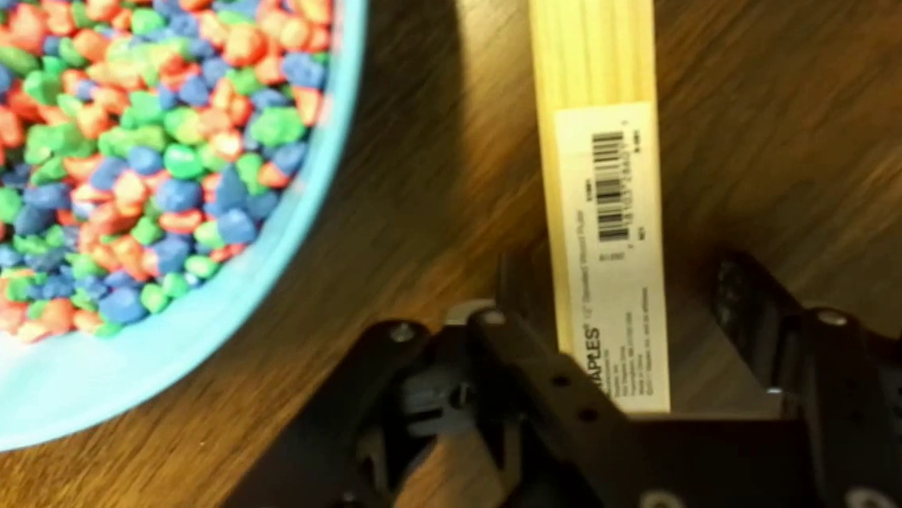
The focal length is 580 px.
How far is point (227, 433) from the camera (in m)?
0.18
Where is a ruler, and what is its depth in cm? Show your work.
Position in the image: (602, 174)
Edges: (543, 176), (659, 171)
Size in pixels = sqrt((659 - 543)^2 + (176 - 171)^2) = 116 px
Real size ≈ 3.1 cm
Distance = focal length * real size / size in pixels = 580 * 3.1 / 116 = 15.5 cm
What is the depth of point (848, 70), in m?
0.15
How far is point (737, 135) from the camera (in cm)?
15.9
